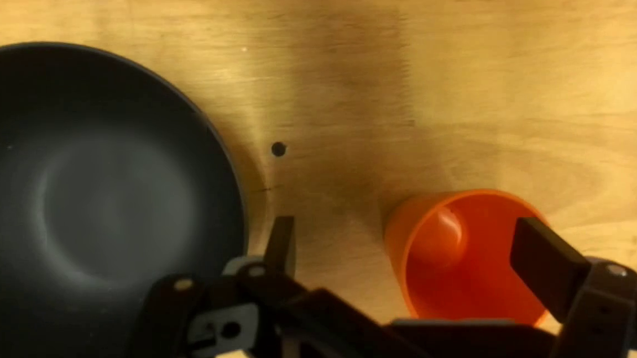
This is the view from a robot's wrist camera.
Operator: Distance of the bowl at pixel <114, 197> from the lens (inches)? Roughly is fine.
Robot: 10
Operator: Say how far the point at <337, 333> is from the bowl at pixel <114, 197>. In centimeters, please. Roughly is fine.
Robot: 22
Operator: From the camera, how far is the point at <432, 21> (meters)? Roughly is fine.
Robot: 0.26
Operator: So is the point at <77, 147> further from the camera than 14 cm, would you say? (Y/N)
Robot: Y
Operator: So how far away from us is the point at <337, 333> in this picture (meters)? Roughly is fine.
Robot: 0.08
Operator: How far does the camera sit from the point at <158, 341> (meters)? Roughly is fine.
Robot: 0.09
